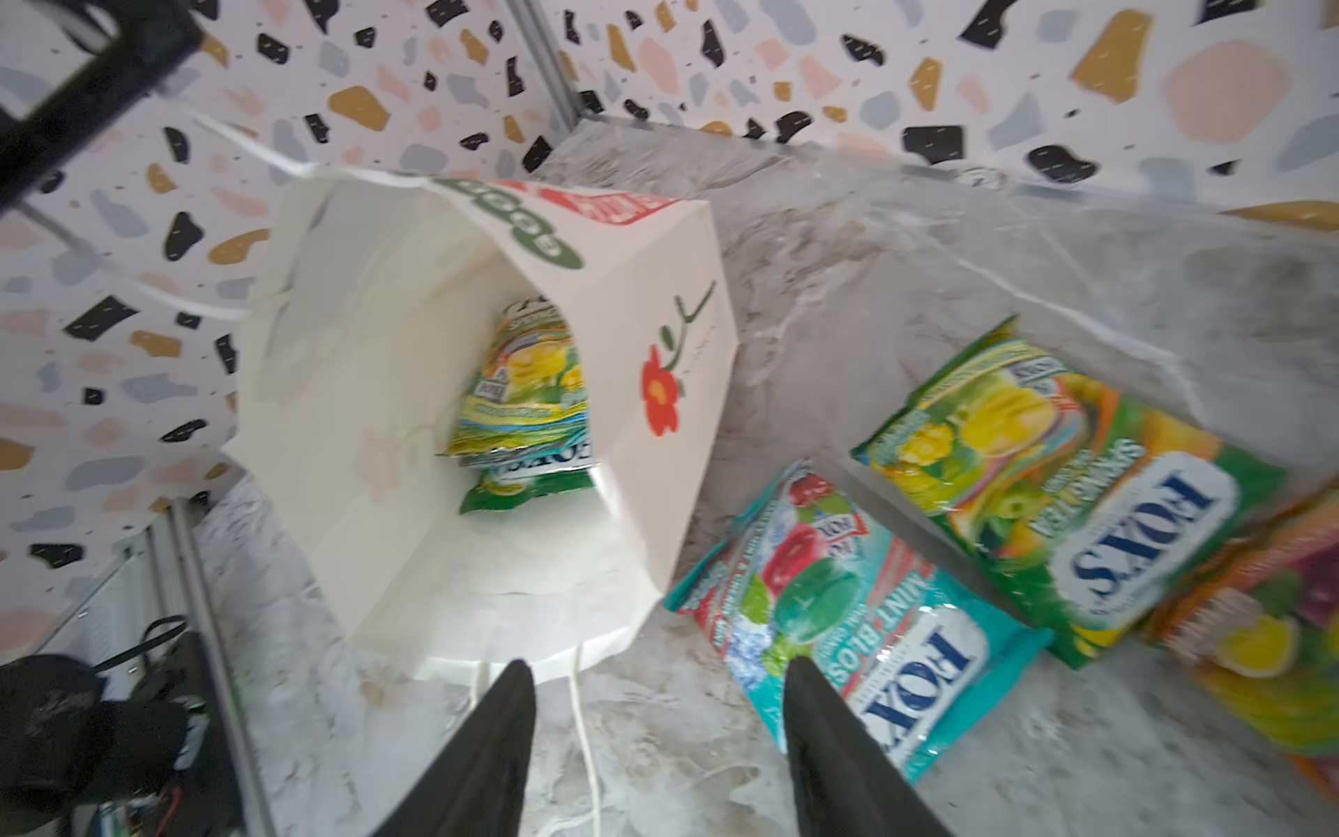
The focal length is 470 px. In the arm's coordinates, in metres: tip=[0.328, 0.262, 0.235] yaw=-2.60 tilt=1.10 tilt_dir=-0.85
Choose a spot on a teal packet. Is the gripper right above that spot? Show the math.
Teal packet: at (855, 623)
Spot straight below the gripper: (784, 731)
Gap right in the picture ≈ 0.048 m
Gap up in the picture ≈ 0.043 m
Picture right, in the arm's axes = (cos(yaw), sin(yaw)) = (cos(-2.60), sin(-2.60)) = (-0.857, -0.516)
Picture up, in the arm's axes = (-sin(yaw), cos(yaw)) = (0.516, -0.857)
Move = gap right · picture right + gap up · picture up = 0.048 · (-0.857, -0.516) + 0.043 · (0.516, -0.857) = (-0.019, -0.062) m
Target = tip + move = (0.328, 0.262) + (-0.019, -0.062) = (0.309, 0.200) m
Length of the move = √((-0.019)² + (-0.062)²) = 0.065 m
Lined up (within 0.02 m)? 0.065 ≥ 0.02, so no
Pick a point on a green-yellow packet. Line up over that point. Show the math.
Green-yellow packet: at (1072, 492)
Spot straight below the gripper: (784, 731)
Gap right in the picture ≈ 0.167 m
Gap up in the picture ≈ 0.093 m
Picture right, in the arm's axes = (cos(yaw), sin(yaw)) = (cos(-2.60), sin(-2.60)) = (-0.857, -0.516)
Picture up, in the arm's axes = (-sin(yaw), cos(yaw)) = (0.516, -0.857)
Move = gap right · picture right + gap up · picture up = 0.167 · (-0.857, -0.516) + 0.093 · (0.516, -0.857) = (-0.095, -0.166) m
Target = tip + move = (0.328, 0.262) + (-0.095, -0.166) = (0.233, 0.096) m
Length of the move = √((-0.095)² + (-0.166)²) = 0.191 m
Lined up before moving (within 0.02 m)? 0.191 ≥ 0.02, so no
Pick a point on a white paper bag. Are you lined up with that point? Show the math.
White paper bag: at (362, 434)
Spot straight below the gripper: (784, 731)
Gap right in the picture ≈ -0.188 m
Gap up in the picture ≈ 0.126 m
Picture right, in the arm's axes = (cos(yaw), sin(yaw)) = (cos(-2.60), sin(-2.60)) = (-0.857, -0.516)
Picture up, in the arm's axes = (-sin(yaw), cos(yaw)) = (0.516, -0.857)
Move = gap right · picture right + gap up · picture up = -0.188 · (-0.857, -0.516) + 0.126 · (0.516, -0.857) = (0.226, -0.011) m
Target = tip + move = (0.328, 0.262) + (0.226, -0.011) = (0.554, 0.251) m
Length of the move = √(0.226² + (-0.011)²) = 0.226 m
Lined up (within 0.02 m)? 0.226 ≥ 0.02, so no
